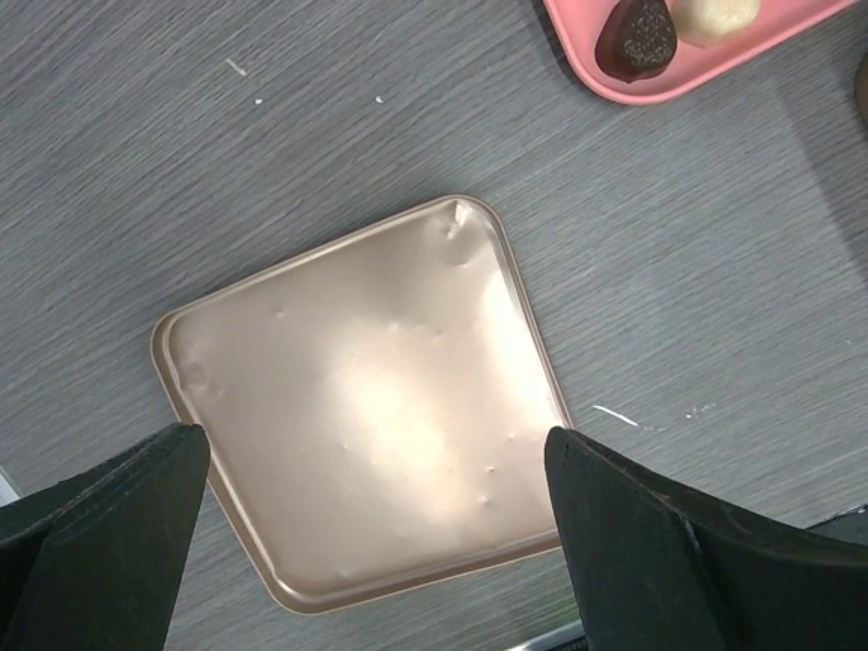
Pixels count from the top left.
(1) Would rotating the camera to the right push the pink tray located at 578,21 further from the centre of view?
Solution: no
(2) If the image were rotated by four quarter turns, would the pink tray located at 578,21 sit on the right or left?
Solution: right
